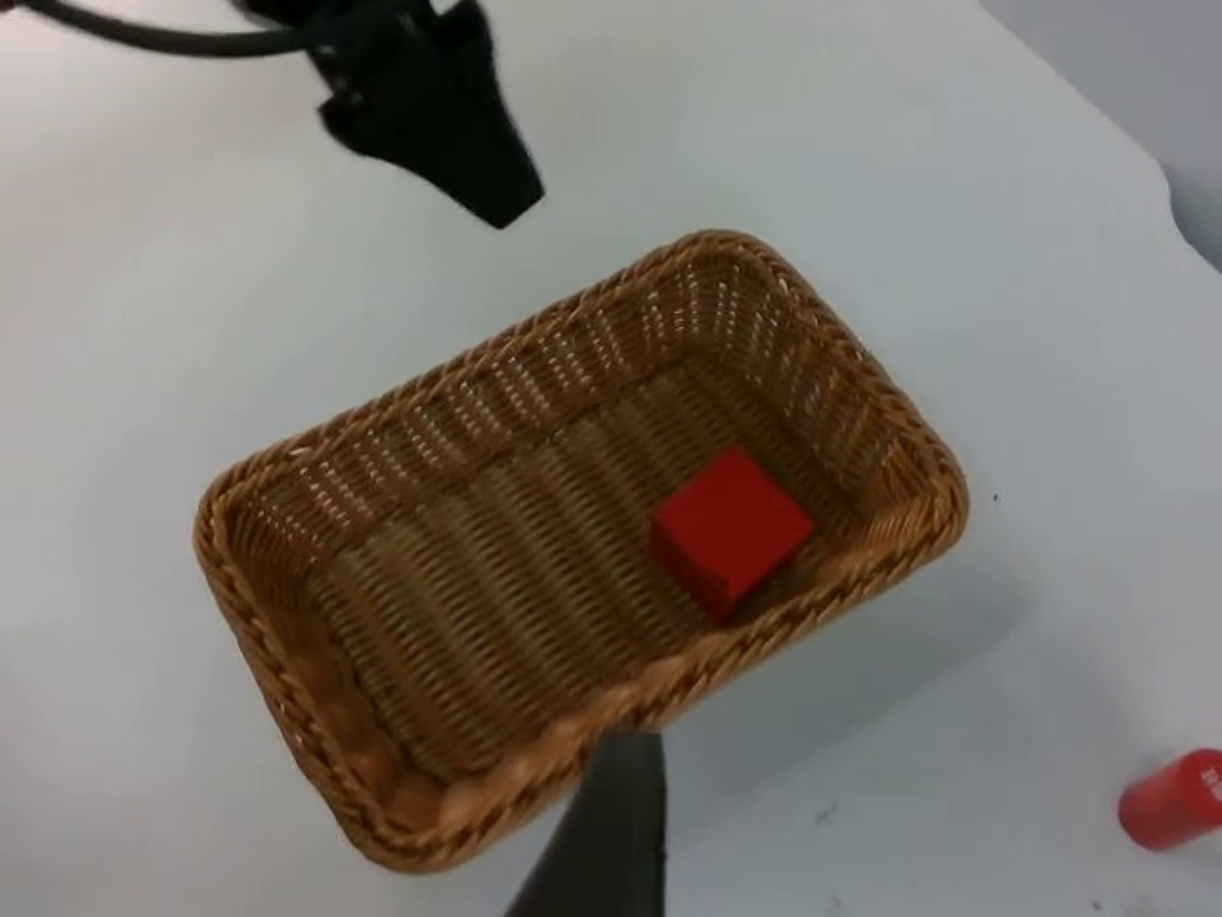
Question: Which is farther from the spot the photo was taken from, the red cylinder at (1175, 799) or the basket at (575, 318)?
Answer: basket

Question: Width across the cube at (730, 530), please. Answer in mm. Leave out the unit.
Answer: 59

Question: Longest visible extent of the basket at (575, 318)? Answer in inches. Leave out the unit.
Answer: 11.8

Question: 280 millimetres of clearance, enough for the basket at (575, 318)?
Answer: Yes.

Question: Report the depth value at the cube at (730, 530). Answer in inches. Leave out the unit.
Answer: 19.2

